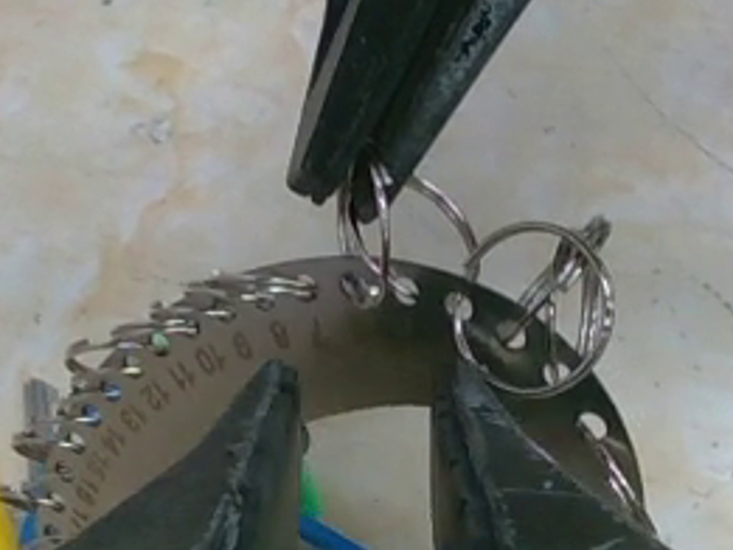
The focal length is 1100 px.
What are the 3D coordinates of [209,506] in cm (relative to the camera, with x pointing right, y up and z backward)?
(-1.4, -2.0, -9.5)

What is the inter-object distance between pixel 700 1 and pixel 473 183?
0.099 m

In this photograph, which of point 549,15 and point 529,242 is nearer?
point 529,242

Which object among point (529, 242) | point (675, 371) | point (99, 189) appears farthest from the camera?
point (99, 189)

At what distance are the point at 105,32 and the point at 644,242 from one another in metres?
0.179

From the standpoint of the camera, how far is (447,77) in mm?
136

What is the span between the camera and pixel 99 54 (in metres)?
0.337

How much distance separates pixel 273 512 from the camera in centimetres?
10.1

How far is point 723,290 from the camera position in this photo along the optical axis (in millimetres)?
270

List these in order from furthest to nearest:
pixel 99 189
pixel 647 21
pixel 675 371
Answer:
pixel 647 21
pixel 99 189
pixel 675 371

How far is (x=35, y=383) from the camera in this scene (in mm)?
268

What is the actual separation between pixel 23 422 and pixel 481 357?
0.502ft

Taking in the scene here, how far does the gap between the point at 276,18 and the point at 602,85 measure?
103 mm

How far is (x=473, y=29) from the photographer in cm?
13.3

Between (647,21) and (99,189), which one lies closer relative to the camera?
(99,189)

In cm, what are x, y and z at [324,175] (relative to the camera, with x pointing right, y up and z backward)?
(-0.6, 1.3, -14.4)

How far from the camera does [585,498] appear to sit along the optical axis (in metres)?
0.098

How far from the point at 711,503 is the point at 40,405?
15.6 centimetres

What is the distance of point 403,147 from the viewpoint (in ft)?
0.466

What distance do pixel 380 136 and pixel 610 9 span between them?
0.210m

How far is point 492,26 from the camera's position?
133mm

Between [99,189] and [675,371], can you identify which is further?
[99,189]

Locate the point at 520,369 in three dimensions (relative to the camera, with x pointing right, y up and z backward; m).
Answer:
(0.021, -0.012, -0.147)
